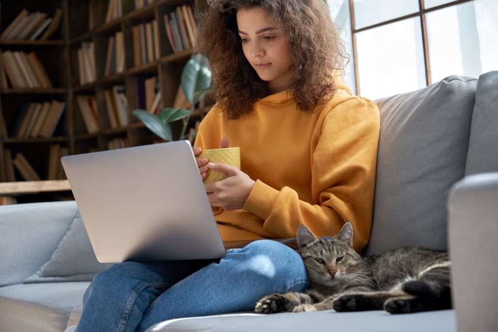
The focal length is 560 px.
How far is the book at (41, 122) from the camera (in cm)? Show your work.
Opposite edges: (48, 102), (32, 137)
Actual size ≈ 32.8 cm
Size in the image = √((48 - 32)² + (137 - 102)²) = 38 px
Distance = focal length × actual size / size in the image = 560 × 32.8 / 38 = 483.4 cm
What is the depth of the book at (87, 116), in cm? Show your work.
Opposite edges: (85, 95), (92, 133)
Actual size ≈ 32.9 cm
Size in the image = √((92 - 85)² + (133 - 95)²) = 39 px
Distance = focal length × actual size / size in the image = 560 × 32.9 / 39 = 472.4 cm
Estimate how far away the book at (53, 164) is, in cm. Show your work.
Opposite edges: (55, 144), (51, 180)
Actual size ≈ 31.5 cm
Size in the image = √((55 - 51)² + (180 - 144)²) = 36 px
Distance = focal length × actual size / size in the image = 560 × 31.5 / 36 = 490.0 cm
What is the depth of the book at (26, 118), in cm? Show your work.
Opposite edges: (32, 102), (17, 138)
Actual size ≈ 32.7 cm
Size in the image = √((32 - 17)² + (138 - 102)²) = 39 px
Distance = focal length × actual size / size in the image = 560 × 32.7 / 39 = 469.5 cm
